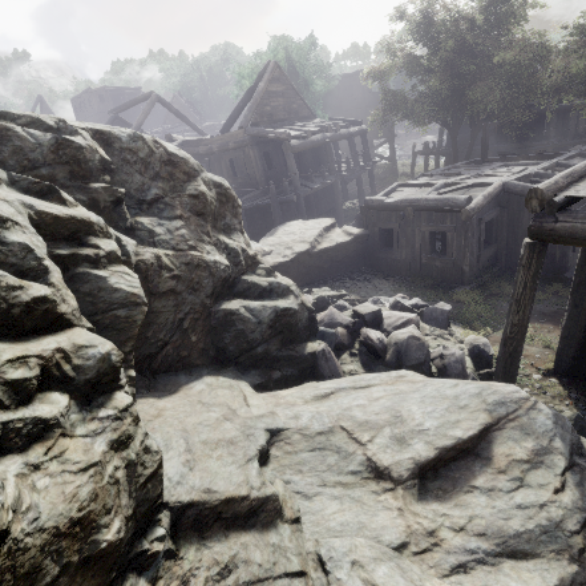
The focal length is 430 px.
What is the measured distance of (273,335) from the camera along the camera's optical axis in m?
9.09

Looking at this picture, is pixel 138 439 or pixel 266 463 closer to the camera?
pixel 138 439

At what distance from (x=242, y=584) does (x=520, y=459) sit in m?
4.09

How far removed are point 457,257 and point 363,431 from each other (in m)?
10.6

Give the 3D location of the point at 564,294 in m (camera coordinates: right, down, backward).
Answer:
(8.85, 0.09, -13.71)

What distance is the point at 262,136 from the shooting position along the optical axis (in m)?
22.4

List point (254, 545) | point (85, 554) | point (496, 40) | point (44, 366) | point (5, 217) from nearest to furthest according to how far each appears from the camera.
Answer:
point (85, 554), point (44, 366), point (5, 217), point (254, 545), point (496, 40)

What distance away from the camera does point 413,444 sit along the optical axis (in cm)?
583

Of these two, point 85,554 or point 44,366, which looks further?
point 44,366

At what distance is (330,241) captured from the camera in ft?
56.7

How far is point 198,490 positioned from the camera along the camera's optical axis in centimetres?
450

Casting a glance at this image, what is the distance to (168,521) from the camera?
13.4 ft

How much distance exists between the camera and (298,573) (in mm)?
4282

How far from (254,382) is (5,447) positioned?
18.6 ft

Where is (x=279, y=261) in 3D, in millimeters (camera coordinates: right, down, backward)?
(-455, -1070, -15503)

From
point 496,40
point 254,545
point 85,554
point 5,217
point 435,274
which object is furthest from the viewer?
point 496,40

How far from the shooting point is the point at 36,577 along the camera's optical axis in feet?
7.71

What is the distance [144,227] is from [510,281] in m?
13.0

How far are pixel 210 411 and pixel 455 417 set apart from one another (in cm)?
369

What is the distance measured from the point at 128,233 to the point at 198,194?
1730 millimetres

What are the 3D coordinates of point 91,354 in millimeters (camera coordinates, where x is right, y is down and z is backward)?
(-1740, 542, -3683)

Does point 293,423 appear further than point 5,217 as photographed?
Yes

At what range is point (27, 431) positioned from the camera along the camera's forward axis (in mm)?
2869
